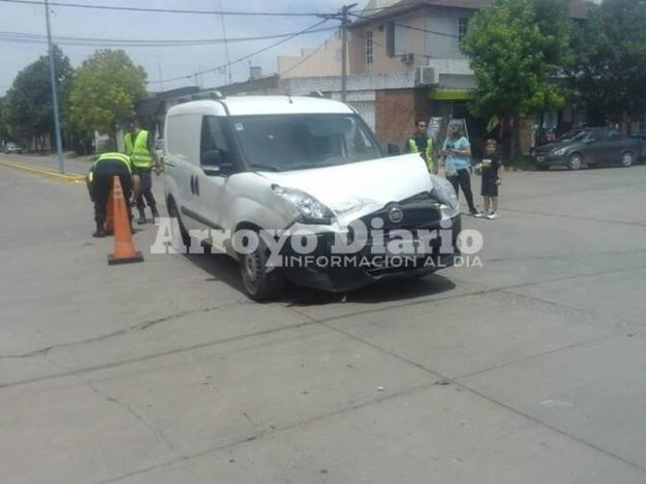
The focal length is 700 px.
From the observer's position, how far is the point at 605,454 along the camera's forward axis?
3.81m

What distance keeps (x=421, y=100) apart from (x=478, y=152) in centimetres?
424

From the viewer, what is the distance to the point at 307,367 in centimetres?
529

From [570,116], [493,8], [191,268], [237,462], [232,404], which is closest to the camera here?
[237,462]

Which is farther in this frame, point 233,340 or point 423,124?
point 423,124

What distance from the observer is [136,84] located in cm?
5044

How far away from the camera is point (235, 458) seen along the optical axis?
3.93 metres

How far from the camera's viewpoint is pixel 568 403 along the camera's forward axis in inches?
176

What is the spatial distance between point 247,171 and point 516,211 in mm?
8042

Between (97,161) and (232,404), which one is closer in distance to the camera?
(232,404)

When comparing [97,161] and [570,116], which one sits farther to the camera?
[570,116]

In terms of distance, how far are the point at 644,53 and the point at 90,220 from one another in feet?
73.8

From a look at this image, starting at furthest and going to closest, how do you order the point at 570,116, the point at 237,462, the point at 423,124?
the point at 570,116 > the point at 423,124 > the point at 237,462

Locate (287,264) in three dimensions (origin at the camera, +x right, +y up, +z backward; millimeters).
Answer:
(-345, -219, -6708)

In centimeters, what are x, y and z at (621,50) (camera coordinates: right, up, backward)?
(1161, 744, -2726)

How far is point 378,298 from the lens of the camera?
709cm

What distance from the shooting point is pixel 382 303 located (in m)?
6.91

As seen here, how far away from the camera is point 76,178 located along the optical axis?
86.5ft

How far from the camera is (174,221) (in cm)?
1116

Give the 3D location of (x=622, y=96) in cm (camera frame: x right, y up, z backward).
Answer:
(1228, 598, -2875)

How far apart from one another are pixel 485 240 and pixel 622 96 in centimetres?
2164

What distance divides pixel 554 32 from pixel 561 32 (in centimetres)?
26

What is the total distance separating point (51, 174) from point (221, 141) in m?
23.9
